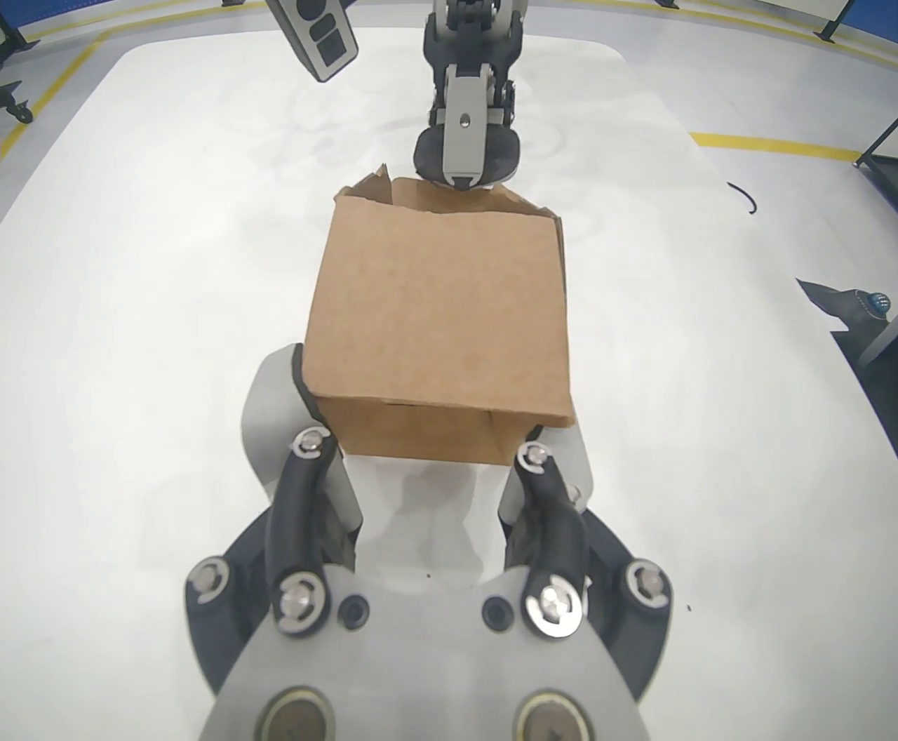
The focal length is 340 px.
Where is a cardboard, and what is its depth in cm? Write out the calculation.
Location: (435, 351)
Opposite edges: (312, 306), (565, 324)
Span in pixels = sqrt((565 - 312)^2 + (324 - 306)^2) = 254 px
Physical span ≈ 8.0 cm
Depth = focal length * physical span / span in pixels = 340 * 8.0 / 254 = 10.7 cm
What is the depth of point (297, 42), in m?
0.177
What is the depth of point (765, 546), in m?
0.150
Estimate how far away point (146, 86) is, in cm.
30.1
